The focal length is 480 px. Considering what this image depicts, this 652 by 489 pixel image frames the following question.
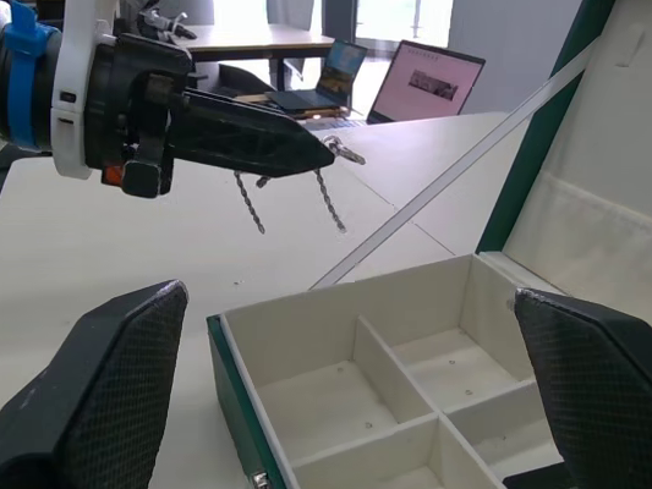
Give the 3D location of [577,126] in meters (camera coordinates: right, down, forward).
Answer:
(0.141, -0.066, 0.272)

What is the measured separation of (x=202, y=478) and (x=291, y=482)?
3.38 inches

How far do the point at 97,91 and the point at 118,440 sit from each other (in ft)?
0.535

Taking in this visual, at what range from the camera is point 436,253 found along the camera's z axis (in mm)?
419

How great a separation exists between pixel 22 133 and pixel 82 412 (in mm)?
179

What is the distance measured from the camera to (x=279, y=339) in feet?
0.861

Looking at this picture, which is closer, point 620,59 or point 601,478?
point 601,478

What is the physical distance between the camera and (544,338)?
90mm

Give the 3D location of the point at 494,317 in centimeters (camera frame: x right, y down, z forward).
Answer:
(10.2, 4.5, 29.2)

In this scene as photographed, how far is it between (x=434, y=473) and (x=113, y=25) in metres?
0.239

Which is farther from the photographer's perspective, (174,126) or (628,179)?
(628,179)

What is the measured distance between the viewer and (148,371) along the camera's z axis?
0.078 meters

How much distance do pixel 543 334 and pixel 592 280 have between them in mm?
194

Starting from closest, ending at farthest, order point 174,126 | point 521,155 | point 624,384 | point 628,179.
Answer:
point 624,384 < point 174,126 < point 628,179 < point 521,155

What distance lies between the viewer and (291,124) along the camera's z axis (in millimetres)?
221

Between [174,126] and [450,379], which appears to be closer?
[174,126]

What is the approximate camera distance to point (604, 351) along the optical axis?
0.238ft

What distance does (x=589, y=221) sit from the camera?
26.2 cm

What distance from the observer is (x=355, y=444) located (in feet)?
0.655

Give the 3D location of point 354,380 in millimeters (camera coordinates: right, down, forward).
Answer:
(16, 79, 272)

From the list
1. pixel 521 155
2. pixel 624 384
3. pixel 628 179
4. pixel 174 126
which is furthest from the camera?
pixel 521 155

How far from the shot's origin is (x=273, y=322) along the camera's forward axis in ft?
0.844
